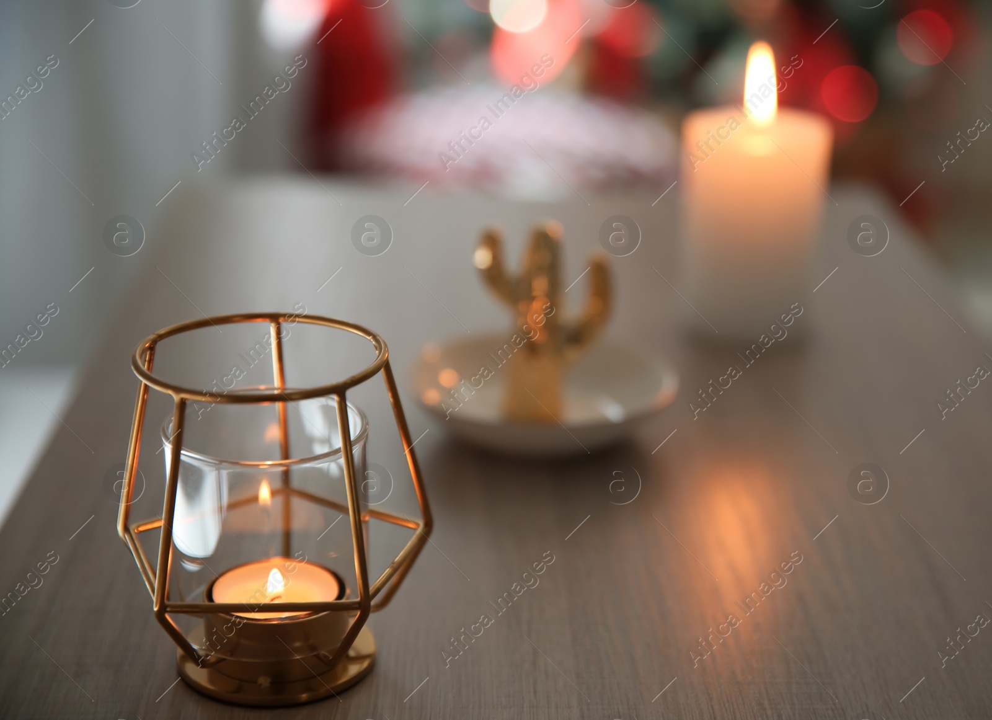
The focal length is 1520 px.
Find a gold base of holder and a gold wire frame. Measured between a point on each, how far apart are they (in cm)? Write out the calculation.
Gold base of holder: pixel (281, 670), depth ≈ 44.9 cm
Gold wire frame: pixel (349, 473), depth ≈ 42.2 cm
Offset across the image ≈ 6.4 cm
Depth offset = 44.9 − 42.2 = 2.7 cm
Total distance = √(offset across the image² + depth offset²) = √(6.4² + 2.7²) = 6.9 cm
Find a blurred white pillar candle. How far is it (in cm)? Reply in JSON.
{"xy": [751, 206], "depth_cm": 72.0}
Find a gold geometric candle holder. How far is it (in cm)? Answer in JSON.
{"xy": [266, 533], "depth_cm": 44.6}
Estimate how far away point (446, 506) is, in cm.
54.9
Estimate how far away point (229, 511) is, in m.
0.432
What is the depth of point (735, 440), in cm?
60.2
